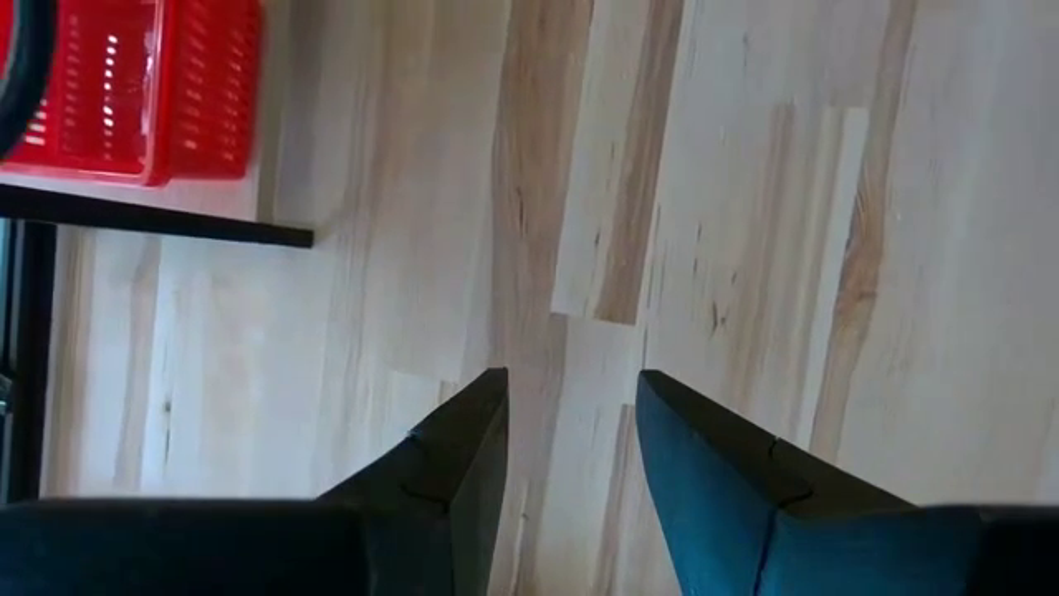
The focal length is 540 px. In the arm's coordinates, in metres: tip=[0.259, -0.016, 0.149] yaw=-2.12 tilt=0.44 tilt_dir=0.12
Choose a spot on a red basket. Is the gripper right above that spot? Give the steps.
Red basket: at (134, 42)
Going straight down, the gripper lands at: (648, 340)
Gap right in the image ≈ -0.298 m
Gap up in the image ≈ 0.175 m
Image right, in the arm's axes = (cos(yaw), sin(yaw)) = (cos(-2.12), sin(-2.12)) = (-0.522, -0.853)
Image up, in the arm's axes = (-sin(yaw), cos(yaw)) = (0.853, -0.522)
Move = gap right × image right + gap up × image up = -0.298 × (-0.522, -0.853) + 0.175 × (0.853, -0.522) = (0.305, 0.163) m
Target = tip + move = (0.259, -0.016) + (0.305, 0.163) = (0.564, 0.147) m
Length of the move = √(0.305² + 0.163²) = 0.346 m
Lined up (within 0.02 m)? 0.346 ≥ 0.02, so no
